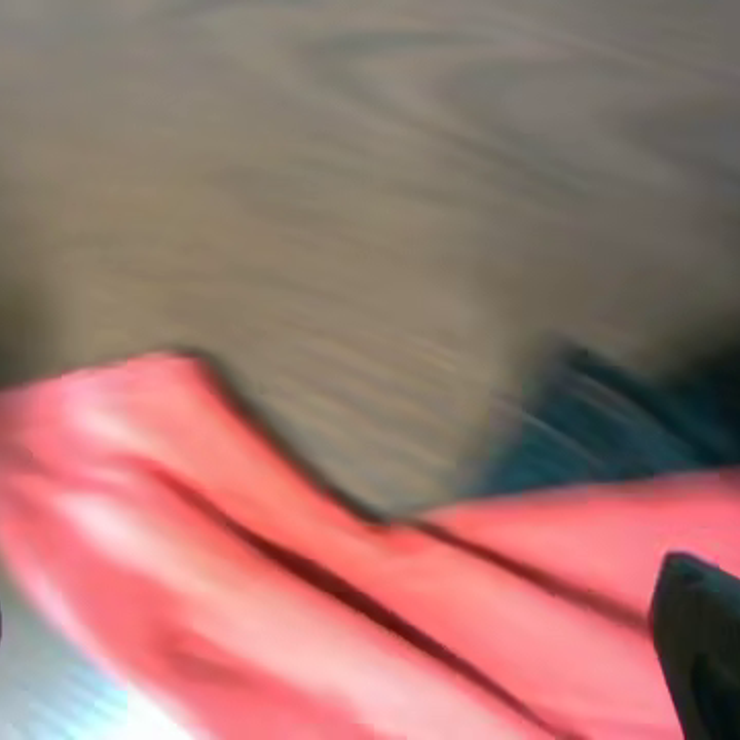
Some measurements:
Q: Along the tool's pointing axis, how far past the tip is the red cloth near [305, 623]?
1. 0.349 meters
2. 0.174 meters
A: 2
